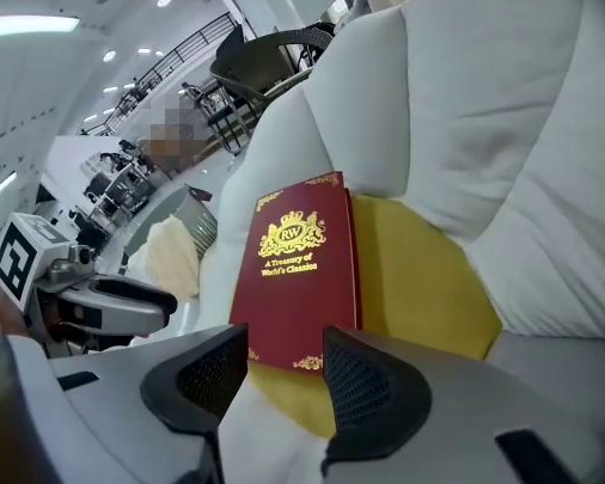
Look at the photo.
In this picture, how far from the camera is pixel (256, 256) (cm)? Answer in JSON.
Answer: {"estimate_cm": 26.3}
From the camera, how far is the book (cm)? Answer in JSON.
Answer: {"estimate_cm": 21.7}
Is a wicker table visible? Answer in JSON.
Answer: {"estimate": false}
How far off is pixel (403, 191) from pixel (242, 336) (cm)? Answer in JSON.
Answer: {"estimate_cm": 28.5}
